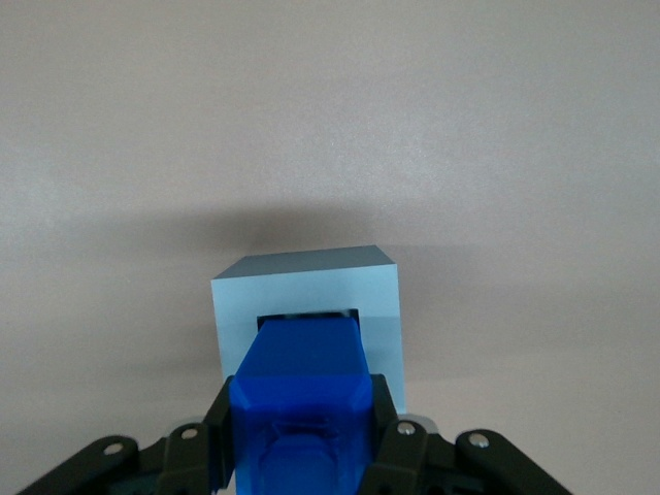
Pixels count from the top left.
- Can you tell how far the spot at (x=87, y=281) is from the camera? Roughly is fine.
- 269 millimeters
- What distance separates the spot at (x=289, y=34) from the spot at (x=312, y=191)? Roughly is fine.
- 101 millimeters
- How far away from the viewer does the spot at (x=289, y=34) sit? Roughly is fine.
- 252 millimeters
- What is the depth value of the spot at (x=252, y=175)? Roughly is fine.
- 263 millimeters
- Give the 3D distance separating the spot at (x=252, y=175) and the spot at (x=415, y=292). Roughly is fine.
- 136 millimeters
